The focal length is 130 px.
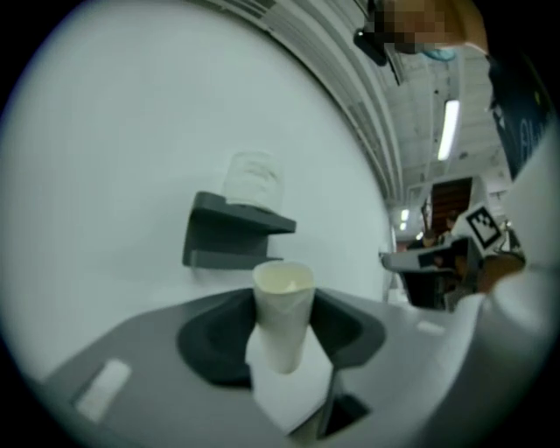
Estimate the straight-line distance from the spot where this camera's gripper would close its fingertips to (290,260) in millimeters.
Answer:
237

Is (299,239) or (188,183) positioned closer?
(188,183)

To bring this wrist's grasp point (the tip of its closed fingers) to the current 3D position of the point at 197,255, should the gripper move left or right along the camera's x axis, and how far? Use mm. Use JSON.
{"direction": "left", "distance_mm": 108}

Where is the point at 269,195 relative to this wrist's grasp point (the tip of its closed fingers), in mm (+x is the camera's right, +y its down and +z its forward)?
(-27, -95, 82)

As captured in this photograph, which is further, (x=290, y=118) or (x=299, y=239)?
(x=290, y=118)

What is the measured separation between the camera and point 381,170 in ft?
6.319

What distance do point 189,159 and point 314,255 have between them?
417mm

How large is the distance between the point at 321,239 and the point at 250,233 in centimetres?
28.2

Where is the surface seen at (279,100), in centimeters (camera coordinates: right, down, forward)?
(-0.9, -49.8, 41.8)

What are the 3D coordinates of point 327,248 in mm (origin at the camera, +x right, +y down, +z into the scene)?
(173, 97, 480)

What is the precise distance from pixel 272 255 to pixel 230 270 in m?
0.105

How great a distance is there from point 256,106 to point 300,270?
479 millimetres

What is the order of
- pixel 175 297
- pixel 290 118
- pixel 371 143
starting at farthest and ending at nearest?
1. pixel 371 143
2. pixel 290 118
3. pixel 175 297

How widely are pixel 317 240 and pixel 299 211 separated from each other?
0.123 m

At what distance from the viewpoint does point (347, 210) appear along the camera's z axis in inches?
27.35

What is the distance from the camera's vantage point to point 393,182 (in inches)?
90.26

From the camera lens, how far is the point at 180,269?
0.176 m

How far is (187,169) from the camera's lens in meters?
0.200

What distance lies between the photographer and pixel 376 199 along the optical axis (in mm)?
1732

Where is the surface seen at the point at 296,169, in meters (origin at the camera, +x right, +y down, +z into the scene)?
(0.047, -0.178, 0.413)

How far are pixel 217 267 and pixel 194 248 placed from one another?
0.079 metres

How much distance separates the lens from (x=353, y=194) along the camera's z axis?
83.1 cm

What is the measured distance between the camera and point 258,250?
28.0 centimetres

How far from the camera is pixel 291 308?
7.2cm

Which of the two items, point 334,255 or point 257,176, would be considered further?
point 334,255

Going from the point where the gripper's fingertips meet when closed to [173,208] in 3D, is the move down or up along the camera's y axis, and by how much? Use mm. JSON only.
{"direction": "up", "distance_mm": 78}

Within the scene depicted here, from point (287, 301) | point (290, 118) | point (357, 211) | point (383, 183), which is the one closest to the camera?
point (287, 301)
